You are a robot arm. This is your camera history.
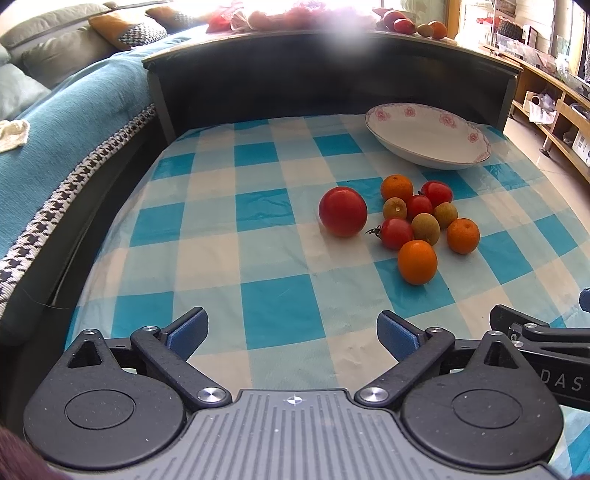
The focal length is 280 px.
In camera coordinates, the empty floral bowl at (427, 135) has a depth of 351 millimeters.
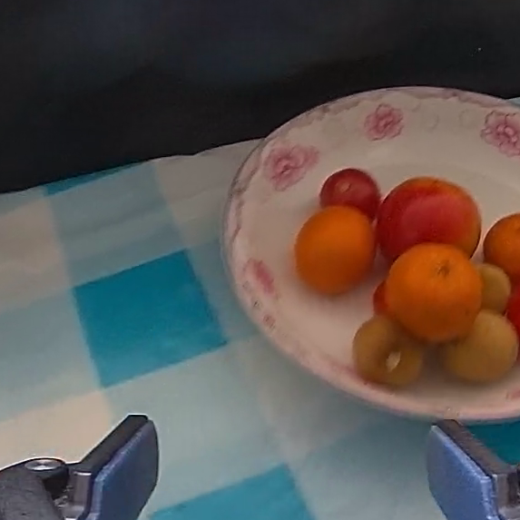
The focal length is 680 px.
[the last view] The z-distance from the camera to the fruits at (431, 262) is 224 millimeters.
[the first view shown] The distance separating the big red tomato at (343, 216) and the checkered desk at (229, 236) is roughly 105 millimeters.
